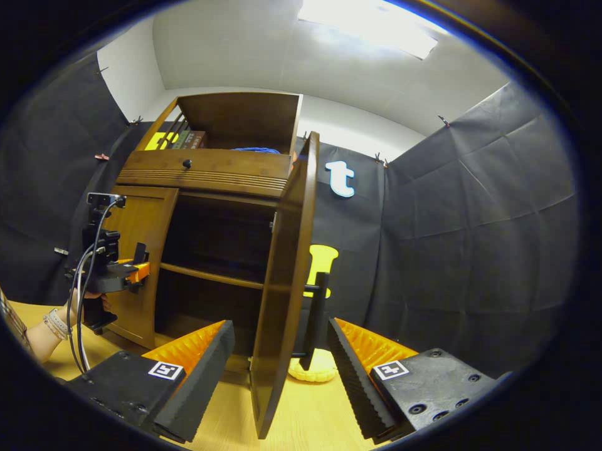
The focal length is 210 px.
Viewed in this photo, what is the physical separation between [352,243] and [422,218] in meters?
0.428

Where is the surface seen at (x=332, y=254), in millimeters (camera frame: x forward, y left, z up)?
(1076, -176, -180)

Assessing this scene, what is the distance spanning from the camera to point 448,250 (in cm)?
68.4

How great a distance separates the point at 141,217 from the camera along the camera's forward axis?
427 millimetres

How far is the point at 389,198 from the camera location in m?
1.180

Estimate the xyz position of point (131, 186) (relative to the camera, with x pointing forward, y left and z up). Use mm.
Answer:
(443, 518, 145)

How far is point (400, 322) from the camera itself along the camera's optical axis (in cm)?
79.6

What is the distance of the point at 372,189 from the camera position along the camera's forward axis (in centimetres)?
123.7

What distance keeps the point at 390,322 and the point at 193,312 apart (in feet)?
3.150

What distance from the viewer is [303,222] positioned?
0.174 metres

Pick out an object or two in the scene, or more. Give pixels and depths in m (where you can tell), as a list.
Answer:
- shoe cabinet [216, 171]: 0.494 m
- pale wooden floor [310, 413]

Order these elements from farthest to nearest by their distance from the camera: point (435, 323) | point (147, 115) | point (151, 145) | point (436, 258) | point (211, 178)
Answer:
1. point (147, 115)
2. point (151, 145)
3. point (436, 258)
4. point (435, 323)
5. point (211, 178)

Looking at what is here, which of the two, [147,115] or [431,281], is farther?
[147,115]

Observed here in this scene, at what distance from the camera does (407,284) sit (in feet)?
2.811

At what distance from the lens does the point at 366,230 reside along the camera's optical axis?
1153 millimetres

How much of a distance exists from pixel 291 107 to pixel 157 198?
68.0cm

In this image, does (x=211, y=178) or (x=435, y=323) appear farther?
(x=435, y=323)

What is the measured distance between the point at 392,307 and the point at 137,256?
43.43 inches
